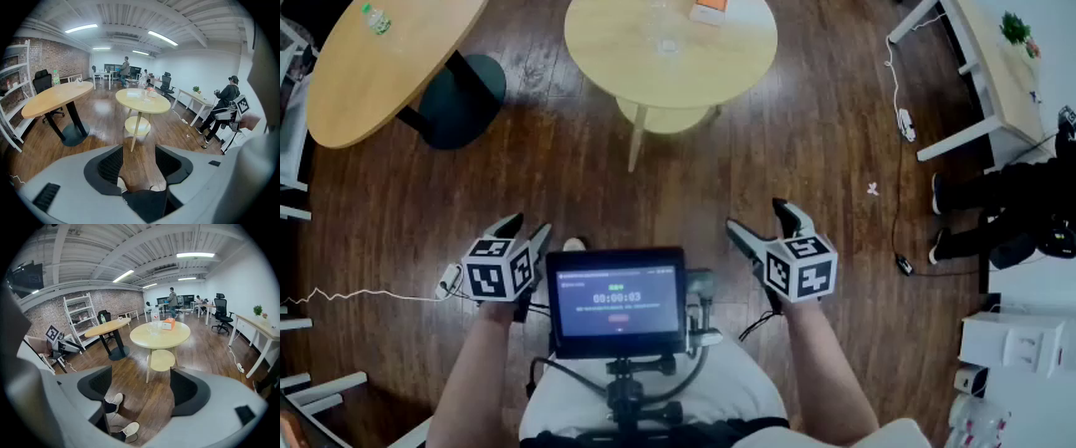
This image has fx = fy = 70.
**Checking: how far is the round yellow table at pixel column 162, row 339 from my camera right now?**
0.49 m

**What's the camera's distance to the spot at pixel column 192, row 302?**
3.91 m

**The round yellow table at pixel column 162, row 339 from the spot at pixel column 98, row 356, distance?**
1.77 m

